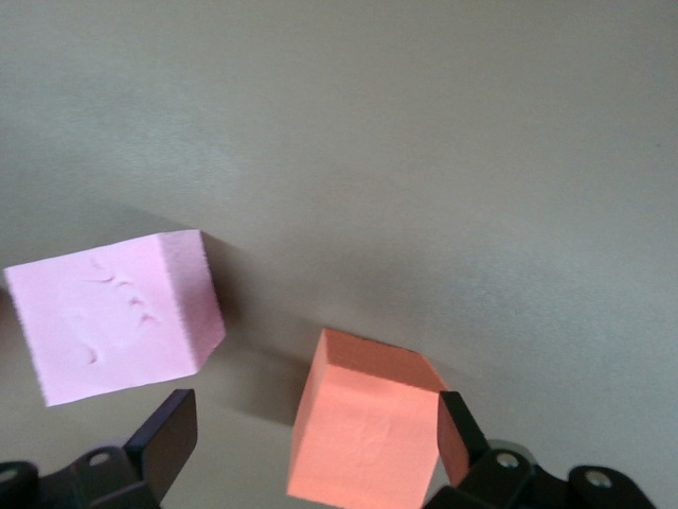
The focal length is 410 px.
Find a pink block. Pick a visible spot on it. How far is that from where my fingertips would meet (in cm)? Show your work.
Where the fingertips would meet: pixel (316, 414), depth ≈ 16.4 cm
Pink block: pixel (123, 315), depth ≈ 16.5 cm
Ahead = object depth - fingertip depth = 16.5 - 16.4 = 0.1 cm
Right of the fingertips ≈ -7.8 cm
Down from the fingertips ≈ -3.9 cm
Total distance = √(ahead² + right² + down²) = √(0.1² + (-7.8)² + (-3.9)²) = 8.7 cm
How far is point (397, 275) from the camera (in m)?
0.23
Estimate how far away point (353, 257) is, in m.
0.23
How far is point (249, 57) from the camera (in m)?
0.21
